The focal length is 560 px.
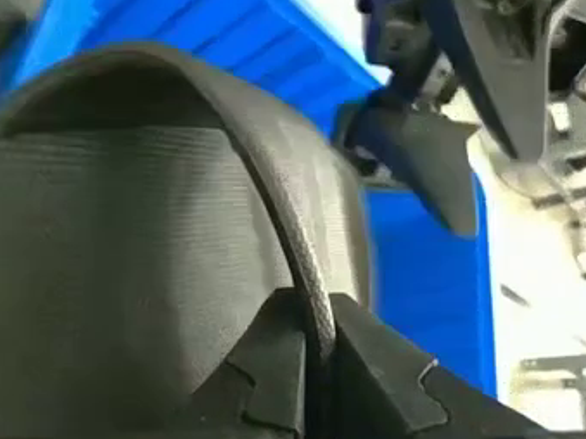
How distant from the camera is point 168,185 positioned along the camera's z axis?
13.5cm

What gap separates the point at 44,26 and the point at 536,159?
212mm

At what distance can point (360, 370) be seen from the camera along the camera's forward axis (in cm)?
7.4

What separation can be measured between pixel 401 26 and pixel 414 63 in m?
0.018

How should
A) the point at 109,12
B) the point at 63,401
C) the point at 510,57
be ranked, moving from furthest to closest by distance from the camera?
the point at 109,12 → the point at 510,57 → the point at 63,401

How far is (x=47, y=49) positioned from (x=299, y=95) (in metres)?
0.247

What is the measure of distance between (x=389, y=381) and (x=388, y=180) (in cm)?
26.0

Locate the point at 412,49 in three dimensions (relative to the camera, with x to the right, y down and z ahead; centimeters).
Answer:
(5.6, -8.0, 26.5)

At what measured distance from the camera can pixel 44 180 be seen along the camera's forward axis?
125 millimetres

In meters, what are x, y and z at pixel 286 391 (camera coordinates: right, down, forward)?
(-0.001, 0.021, 0.067)

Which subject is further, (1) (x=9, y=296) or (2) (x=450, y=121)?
(2) (x=450, y=121)

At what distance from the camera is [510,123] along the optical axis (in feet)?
0.658

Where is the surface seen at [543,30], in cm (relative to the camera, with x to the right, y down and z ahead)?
(9.4, -7.2, 21.4)

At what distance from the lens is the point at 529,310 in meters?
3.253

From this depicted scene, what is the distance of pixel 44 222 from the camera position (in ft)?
0.406

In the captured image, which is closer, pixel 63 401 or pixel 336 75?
pixel 63 401

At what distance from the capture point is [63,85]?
0.364 feet

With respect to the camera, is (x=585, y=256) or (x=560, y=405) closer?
(x=560, y=405)

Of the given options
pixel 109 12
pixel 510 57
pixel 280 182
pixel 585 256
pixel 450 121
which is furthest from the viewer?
pixel 585 256

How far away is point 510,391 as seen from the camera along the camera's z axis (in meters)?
2.888

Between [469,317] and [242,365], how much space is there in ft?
1.528

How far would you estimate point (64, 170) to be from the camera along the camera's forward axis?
12.7 centimetres

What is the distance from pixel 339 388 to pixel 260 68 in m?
0.386
